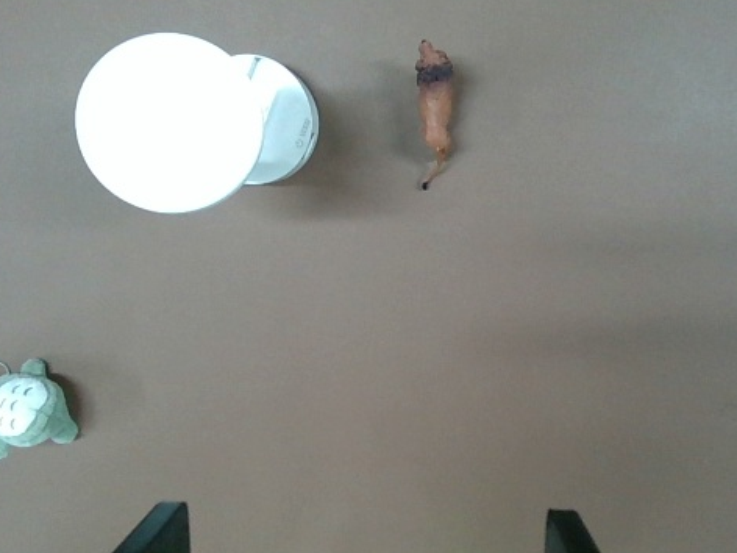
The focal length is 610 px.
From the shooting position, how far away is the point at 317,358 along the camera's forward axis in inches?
25.90

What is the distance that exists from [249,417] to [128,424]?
0.457ft

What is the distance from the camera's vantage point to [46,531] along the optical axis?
0.730 metres

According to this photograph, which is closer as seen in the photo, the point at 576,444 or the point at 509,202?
the point at 509,202

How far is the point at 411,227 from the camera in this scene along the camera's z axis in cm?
62.3

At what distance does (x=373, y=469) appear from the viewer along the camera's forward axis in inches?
26.67

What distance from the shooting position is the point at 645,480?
25.67 inches

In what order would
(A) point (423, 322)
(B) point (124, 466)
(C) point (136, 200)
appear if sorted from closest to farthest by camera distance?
(C) point (136, 200)
(A) point (423, 322)
(B) point (124, 466)

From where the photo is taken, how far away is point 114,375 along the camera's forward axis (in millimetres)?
683

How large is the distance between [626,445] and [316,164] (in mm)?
454

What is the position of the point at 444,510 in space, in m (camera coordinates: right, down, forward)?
(0.088, 0.270, 0.680)

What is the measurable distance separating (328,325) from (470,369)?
0.160 m

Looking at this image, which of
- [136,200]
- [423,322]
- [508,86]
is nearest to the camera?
[136,200]

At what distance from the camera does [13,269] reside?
26.31 inches

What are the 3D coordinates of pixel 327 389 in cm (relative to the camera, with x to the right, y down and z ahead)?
(-4.5, 12.5, 66.4)

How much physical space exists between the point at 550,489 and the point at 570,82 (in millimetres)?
438

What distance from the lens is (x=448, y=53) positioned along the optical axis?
589 millimetres

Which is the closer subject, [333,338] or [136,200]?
[136,200]

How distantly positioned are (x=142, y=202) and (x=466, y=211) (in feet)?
1.070

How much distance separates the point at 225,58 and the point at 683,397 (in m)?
0.560

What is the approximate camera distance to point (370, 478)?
2.230ft

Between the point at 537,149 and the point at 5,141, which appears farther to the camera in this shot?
the point at 5,141

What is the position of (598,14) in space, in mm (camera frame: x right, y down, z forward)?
(217, -246, 570)
